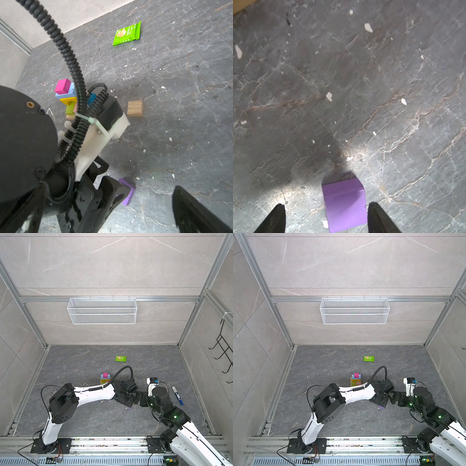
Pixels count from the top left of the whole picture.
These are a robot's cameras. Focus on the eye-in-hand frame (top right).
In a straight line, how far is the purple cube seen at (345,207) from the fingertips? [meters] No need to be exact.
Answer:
Around 0.02 meters to the purple cube seen at (345,207).
